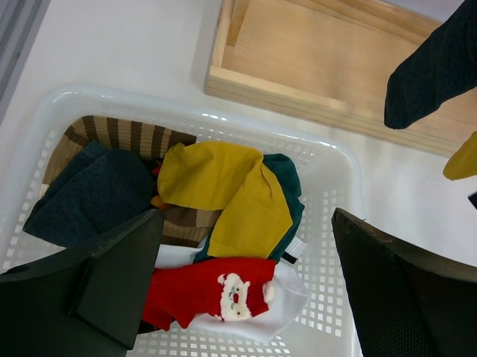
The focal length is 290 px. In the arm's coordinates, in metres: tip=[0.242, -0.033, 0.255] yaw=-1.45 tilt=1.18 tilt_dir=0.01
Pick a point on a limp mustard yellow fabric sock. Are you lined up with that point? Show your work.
Limp mustard yellow fabric sock: at (211, 175)
Where the gripper would land if lowered straight down: (203, 243)
Error right in the image ≈ 0.003 m
Error up in the image ≈ 0.073 m
Image right, in the arm's axes = (cos(yaw), sin(yaw)) = (cos(-1.45), sin(-1.45)) = (0.121, -0.993)
Image up, in the arm's axes = (-sin(yaw), cos(yaw)) = (0.993, 0.121)
Move = error right × image right + error up × image up = 0.003 × (0.121, -0.993) + 0.073 × (0.993, 0.121) = (0.073, 0.006) m
New position = tip + move = (0.242, -0.033) + (0.073, 0.006) = (0.315, -0.027) m
Distance to move = √(0.073² + 0.006²) = 0.073 m
Lined up (within 0.02 m)? 0.073 ≥ 0.02, so no
